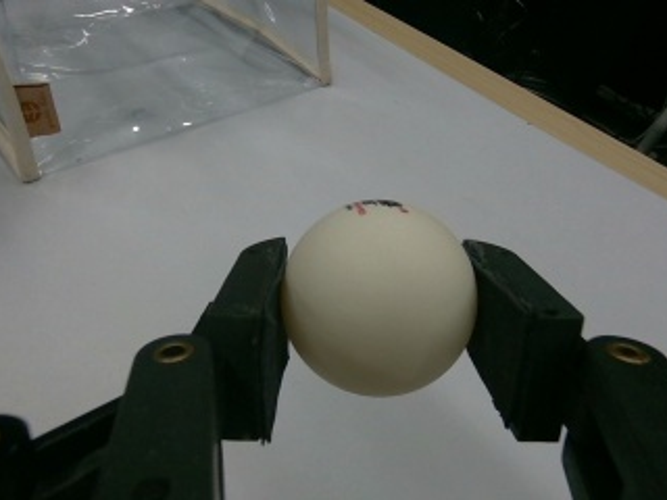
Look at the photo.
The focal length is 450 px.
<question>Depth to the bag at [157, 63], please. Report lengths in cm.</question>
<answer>~39.0 cm</answer>
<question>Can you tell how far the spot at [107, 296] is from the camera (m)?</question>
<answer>~0.229 m</answer>
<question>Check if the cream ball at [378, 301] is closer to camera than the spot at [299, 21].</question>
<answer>Yes</answer>
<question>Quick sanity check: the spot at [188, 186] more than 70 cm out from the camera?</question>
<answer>No</answer>
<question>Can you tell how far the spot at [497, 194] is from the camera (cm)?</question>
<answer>~32.1 cm</answer>
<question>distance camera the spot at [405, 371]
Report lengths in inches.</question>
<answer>~3.1 in</answer>
